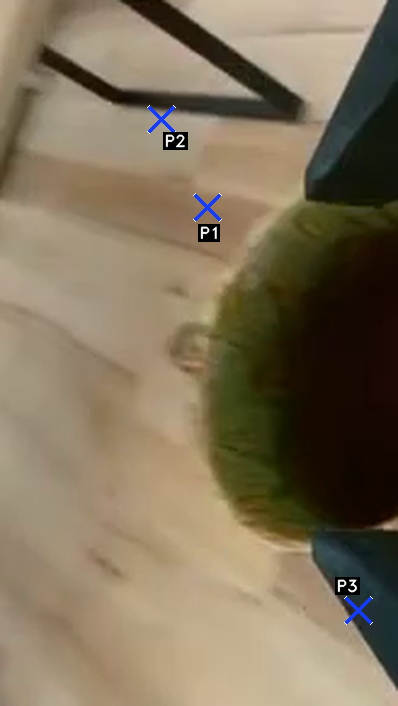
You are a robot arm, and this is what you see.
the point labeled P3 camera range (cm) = 9
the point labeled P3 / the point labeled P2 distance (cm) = 46
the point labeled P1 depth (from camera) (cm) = 45
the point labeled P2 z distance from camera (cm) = 51
